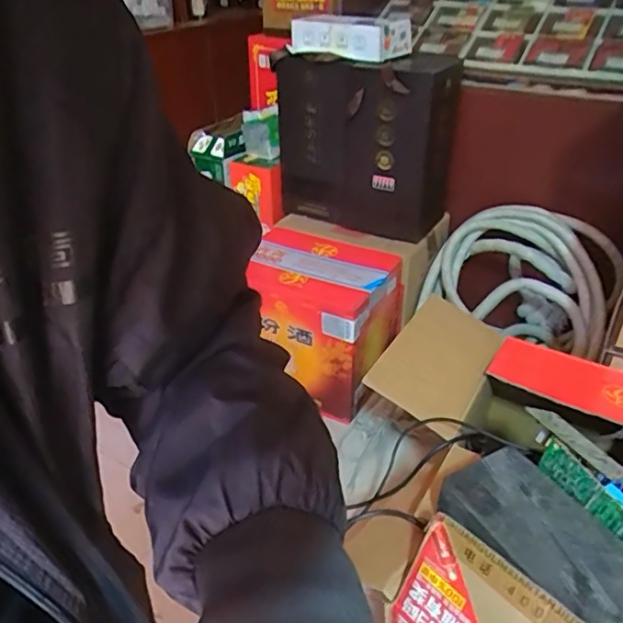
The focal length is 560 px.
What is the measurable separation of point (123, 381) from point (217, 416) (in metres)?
0.049

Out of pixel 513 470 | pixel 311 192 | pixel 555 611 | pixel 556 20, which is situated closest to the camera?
pixel 555 611

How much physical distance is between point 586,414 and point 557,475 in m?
0.231

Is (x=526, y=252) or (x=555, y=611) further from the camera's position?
(x=526, y=252)

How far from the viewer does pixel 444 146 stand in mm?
1116

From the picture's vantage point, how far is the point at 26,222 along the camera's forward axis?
210 mm

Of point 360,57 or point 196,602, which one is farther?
point 360,57

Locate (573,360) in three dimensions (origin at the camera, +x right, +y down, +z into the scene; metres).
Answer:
(0.419, 0.078, 0.890)

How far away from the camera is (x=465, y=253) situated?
4.052ft

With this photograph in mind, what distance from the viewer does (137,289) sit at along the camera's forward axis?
10.18 inches

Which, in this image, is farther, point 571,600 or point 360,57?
point 360,57

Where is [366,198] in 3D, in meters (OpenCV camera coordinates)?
(0.121, -0.250, 1.231)

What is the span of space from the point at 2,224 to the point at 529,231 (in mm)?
1174

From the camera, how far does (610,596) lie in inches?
18.86

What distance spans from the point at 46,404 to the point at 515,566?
43.6 centimetres

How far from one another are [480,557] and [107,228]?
0.457m

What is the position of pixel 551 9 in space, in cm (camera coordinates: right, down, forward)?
(47.9, -60.2, 111.3)

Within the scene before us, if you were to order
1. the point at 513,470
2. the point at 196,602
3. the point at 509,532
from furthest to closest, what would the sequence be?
the point at 513,470 > the point at 509,532 > the point at 196,602

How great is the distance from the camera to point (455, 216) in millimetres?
1465

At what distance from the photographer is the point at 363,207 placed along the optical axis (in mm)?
1243

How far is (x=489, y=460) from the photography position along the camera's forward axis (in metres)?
0.610

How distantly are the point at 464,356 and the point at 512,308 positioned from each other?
0.596 metres

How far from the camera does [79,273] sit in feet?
0.755
